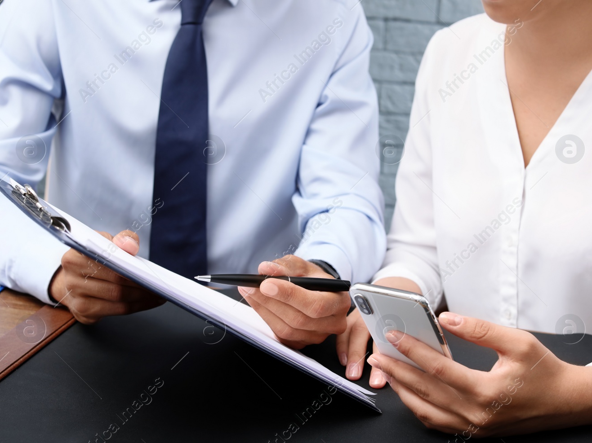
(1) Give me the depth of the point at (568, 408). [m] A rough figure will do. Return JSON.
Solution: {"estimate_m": 0.61}
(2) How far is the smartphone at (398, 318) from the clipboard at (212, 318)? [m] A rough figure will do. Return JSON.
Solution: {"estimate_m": 0.14}
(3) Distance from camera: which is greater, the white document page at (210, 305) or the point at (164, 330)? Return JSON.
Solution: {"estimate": "point at (164, 330)"}
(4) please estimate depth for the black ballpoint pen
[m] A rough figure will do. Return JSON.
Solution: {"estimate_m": 0.68}
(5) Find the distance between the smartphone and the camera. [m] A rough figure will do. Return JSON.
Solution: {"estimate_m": 0.59}
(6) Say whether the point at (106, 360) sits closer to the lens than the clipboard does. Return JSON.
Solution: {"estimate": false}
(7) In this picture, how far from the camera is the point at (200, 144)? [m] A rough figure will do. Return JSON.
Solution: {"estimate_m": 0.98}
